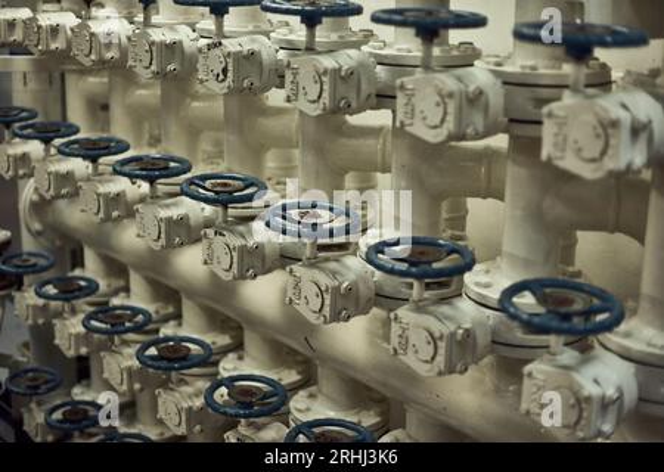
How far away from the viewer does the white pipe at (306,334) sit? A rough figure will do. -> 318 cm
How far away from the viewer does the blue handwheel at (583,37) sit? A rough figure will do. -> 231 cm
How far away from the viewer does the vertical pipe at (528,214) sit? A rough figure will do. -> 269 cm
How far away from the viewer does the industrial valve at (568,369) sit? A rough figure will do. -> 247 cm
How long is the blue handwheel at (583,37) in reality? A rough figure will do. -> 21 cm
